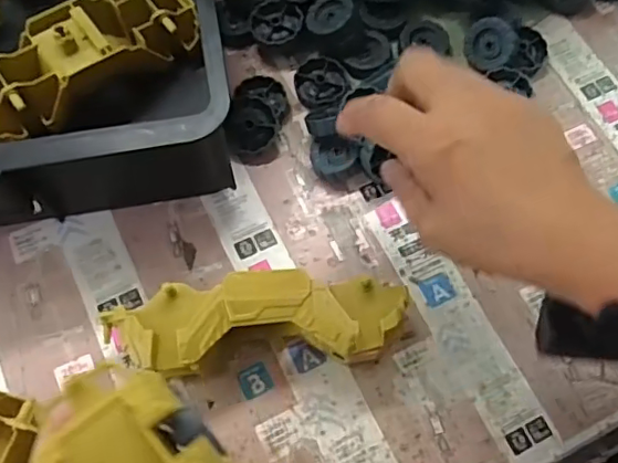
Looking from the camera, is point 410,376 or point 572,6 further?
point 572,6

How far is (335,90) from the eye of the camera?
46.3cm

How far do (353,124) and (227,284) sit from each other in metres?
0.113

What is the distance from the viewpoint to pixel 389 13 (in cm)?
48.9

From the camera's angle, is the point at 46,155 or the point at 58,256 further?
the point at 58,256

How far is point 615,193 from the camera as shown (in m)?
0.427

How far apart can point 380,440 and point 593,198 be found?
0.187 meters

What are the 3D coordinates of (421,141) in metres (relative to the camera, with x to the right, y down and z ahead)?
(0.055, -0.042, 0.296)

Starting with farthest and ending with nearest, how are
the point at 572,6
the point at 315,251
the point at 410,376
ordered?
the point at 572,6, the point at 315,251, the point at 410,376

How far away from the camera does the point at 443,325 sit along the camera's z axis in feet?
1.301

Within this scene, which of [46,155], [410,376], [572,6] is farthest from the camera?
[572,6]

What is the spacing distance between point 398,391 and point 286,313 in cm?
9.1

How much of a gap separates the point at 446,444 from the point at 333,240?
0.494 feet

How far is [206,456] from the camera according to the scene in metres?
0.228

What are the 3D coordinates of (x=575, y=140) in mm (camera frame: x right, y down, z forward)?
(196, -66, 444)

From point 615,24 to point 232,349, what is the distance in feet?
1.273

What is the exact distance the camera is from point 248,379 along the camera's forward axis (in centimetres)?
38.8

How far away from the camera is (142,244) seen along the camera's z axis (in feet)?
1.406

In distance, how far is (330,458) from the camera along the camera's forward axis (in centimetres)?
36.6

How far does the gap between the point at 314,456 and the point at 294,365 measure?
2.22 inches

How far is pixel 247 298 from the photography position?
0.352m

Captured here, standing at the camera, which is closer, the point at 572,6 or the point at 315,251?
the point at 315,251

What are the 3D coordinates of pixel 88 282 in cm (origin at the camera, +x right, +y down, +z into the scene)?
(-14.2, 3.4, 41.8)
